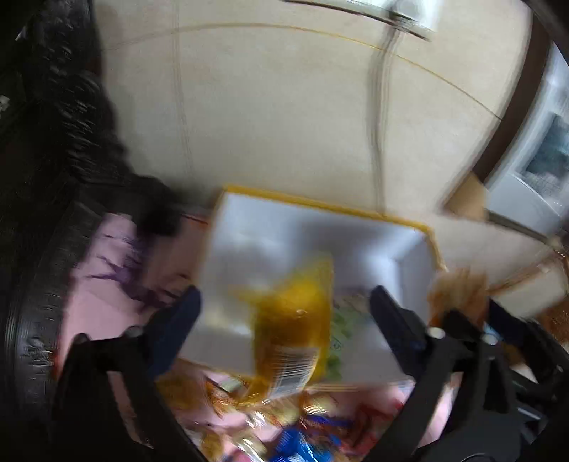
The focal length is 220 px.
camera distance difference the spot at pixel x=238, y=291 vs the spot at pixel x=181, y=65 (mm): 121
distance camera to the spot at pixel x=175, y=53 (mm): 186
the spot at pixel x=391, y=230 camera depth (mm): 313
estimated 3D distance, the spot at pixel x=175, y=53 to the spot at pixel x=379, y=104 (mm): 273
